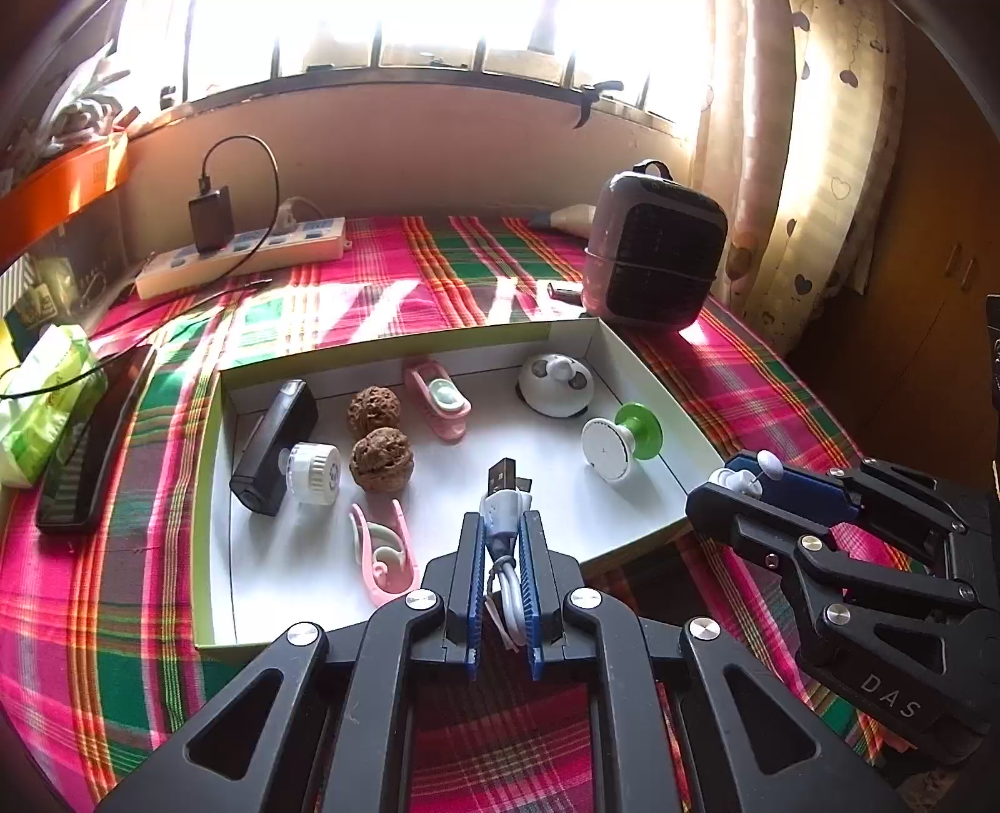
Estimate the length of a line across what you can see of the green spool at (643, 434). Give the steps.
Actual size ≈ 3.2 cm
Endpoints: (626, 403), (656, 455)
Size in the image = √((656 - 626)² + (455 - 403)²) = 60 px
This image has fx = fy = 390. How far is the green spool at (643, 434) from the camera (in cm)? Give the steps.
Depth = focal length × actual size / size in the image = 390 × 3.2 / 60 = 20.8 cm
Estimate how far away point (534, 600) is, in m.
0.08
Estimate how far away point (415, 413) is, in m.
0.21
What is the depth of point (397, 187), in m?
0.45
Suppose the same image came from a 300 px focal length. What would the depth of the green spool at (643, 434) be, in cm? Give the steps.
Depth = focal length × actual size / size in the image = 300 × 3.2 / 60 = 16.0 cm
